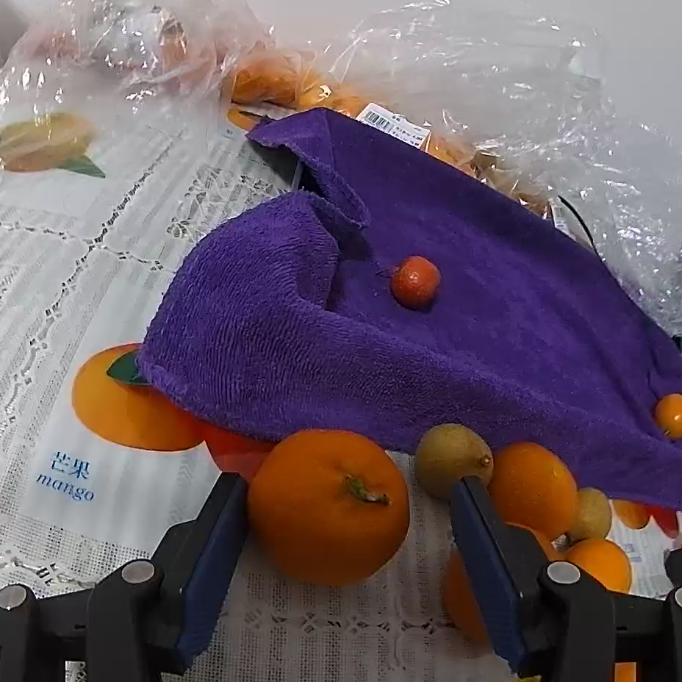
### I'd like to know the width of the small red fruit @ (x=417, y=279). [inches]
0.8

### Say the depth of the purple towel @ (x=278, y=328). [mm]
127

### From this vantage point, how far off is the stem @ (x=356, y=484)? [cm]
10.4

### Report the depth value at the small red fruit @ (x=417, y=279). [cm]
20.1

